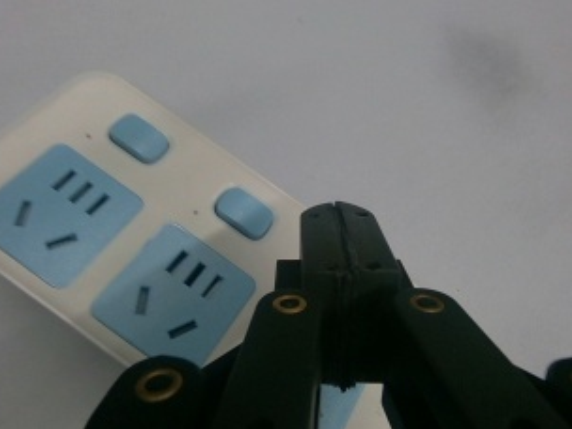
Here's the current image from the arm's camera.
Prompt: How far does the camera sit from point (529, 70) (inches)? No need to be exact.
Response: Looks like 10in.

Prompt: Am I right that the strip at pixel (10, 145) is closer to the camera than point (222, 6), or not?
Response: yes

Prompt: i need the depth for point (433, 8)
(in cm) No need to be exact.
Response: Its depth is about 24cm.

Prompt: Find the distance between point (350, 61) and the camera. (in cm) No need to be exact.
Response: The camera is 21cm from point (350, 61).

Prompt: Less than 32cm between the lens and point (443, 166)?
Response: yes

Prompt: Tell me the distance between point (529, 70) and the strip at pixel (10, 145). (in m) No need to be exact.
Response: It's about 0.27m.

